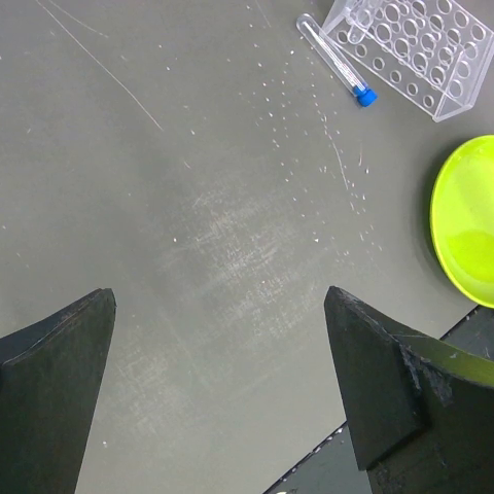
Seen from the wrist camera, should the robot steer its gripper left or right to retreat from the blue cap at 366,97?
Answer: left
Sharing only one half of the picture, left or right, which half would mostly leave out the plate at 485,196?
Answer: left
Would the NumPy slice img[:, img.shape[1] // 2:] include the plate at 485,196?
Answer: yes
